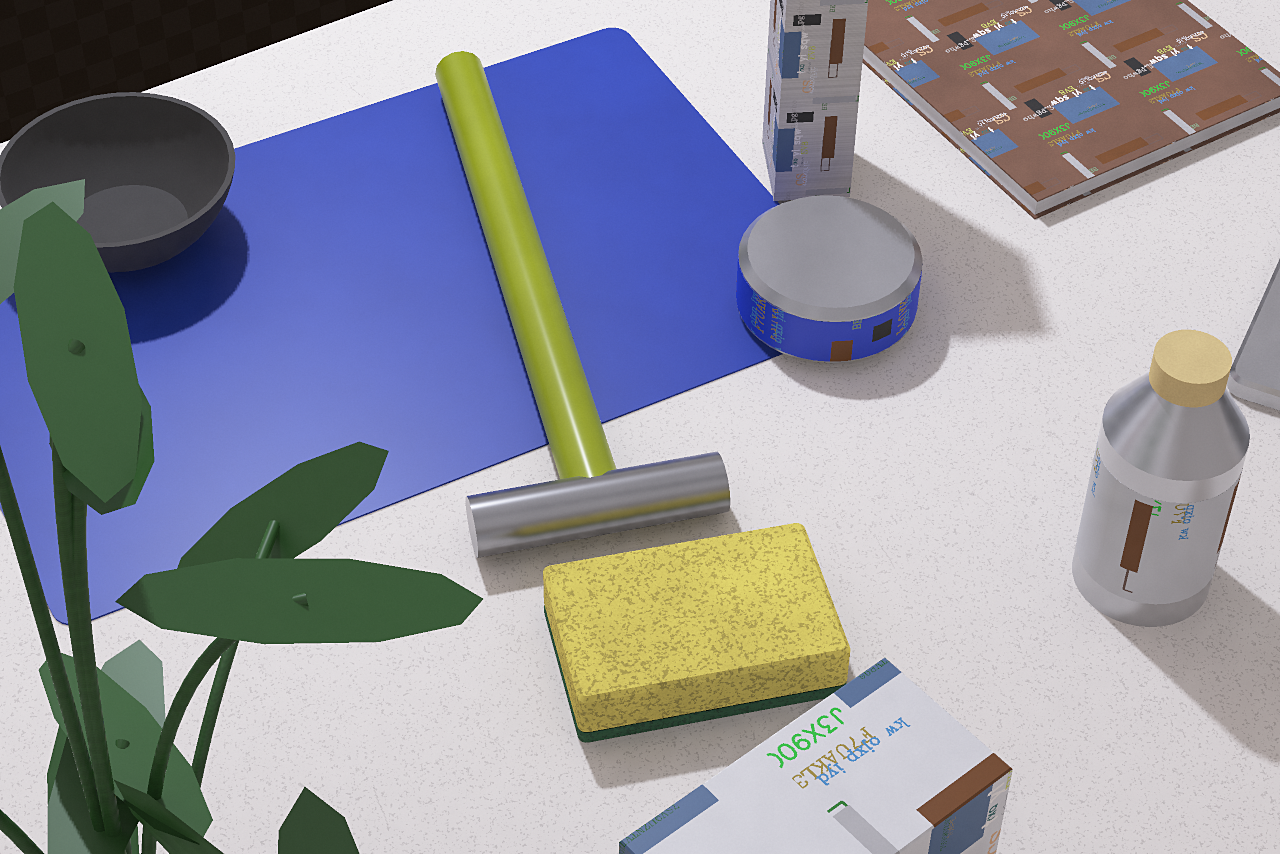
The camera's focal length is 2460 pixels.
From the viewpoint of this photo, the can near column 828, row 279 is 1.121 metres away.
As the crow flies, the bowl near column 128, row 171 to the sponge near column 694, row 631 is 0.408 metres.
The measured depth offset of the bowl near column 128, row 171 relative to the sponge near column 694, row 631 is 0.221 metres.
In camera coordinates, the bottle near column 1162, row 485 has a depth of 0.967 metres.
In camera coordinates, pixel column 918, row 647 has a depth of 1.020 metres.
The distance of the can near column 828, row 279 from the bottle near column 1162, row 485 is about 0.214 metres.
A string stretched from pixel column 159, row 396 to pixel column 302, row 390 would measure 0.064 metres.
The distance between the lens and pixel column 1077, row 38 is 1.285 metres.
